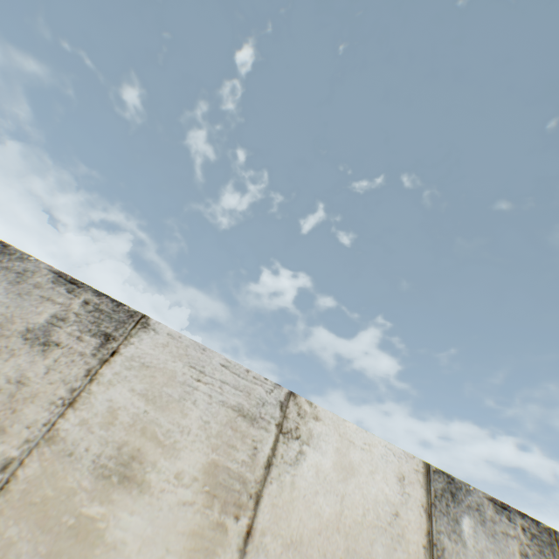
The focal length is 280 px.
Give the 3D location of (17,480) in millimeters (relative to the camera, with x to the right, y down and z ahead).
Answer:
(-1242, 952, 1322)

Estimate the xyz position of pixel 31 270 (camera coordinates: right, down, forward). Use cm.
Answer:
(-165, -6, 187)

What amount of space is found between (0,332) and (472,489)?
3.48m

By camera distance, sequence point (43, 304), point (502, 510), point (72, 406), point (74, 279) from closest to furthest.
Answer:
point (72, 406)
point (43, 304)
point (74, 279)
point (502, 510)

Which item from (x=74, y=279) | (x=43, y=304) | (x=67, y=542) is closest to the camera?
(x=67, y=542)

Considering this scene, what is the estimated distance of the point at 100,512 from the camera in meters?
1.37

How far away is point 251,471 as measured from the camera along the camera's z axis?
1.71 metres

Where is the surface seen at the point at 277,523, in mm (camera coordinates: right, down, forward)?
(-13, 1409, 1613)

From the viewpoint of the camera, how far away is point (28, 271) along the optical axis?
1855 mm

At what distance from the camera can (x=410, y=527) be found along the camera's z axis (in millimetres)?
1882

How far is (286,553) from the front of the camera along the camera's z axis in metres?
1.55

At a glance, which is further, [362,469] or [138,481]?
[362,469]

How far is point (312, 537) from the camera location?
5.38 feet

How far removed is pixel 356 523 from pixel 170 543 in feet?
3.67

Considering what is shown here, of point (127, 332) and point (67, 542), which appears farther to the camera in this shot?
point (127, 332)

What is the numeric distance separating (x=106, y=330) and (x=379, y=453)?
2131 millimetres

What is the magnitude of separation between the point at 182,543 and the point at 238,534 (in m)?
0.29

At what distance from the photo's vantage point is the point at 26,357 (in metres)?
1.60

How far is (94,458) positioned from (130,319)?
0.82 m

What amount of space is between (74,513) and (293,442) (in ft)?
3.98

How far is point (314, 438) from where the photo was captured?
6.44ft

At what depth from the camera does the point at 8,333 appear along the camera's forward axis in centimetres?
163

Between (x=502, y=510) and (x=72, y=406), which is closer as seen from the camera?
(x=72, y=406)
